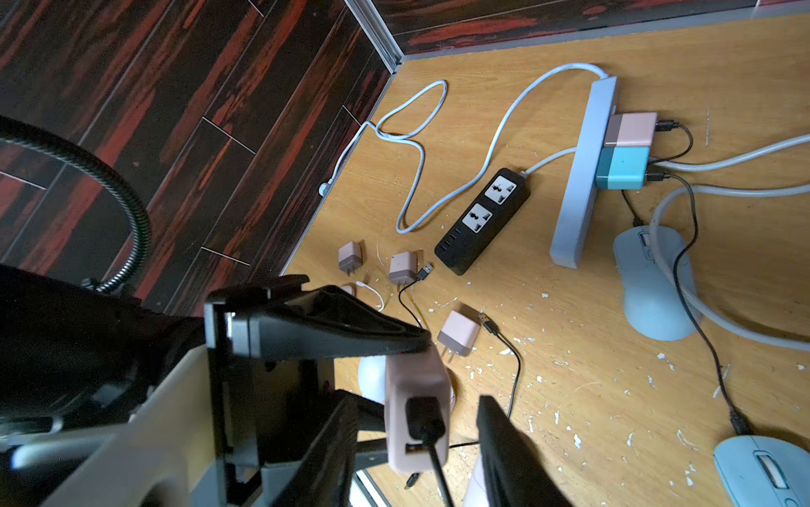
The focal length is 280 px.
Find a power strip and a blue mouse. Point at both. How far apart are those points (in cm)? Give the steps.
Power strip: pixel (502, 197), depth ≈ 40.2 cm
Blue mouse: pixel (656, 315), depth ≈ 26.9 cm
Offset across the image ≈ 16.4 cm
Depth offset = 40.2 - 26.9 = 13.3 cm
Straight-line distance = √(offset across the image² + depth offset²) = √(16.4² + 13.3²) = 21.1 cm
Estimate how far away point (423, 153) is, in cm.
56.6
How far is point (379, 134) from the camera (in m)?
0.658
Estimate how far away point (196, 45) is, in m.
0.525
